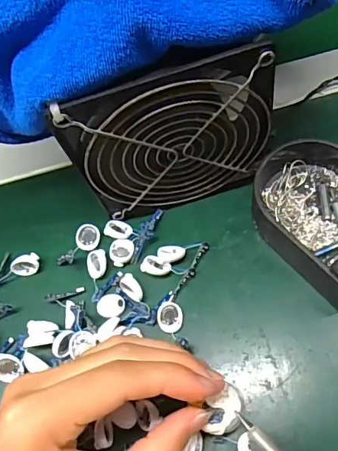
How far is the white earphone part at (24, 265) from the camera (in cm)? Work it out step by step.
Edges: (10, 265), (39, 265)
Physical size ≈ 2.0 cm
Apparent size = 39 - 10 = 29 px
Focal length ≈ 440 px
Distance from the camera = focal length × physical size / apparent size = 440 × 2.0 / 29 = 30.3 cm
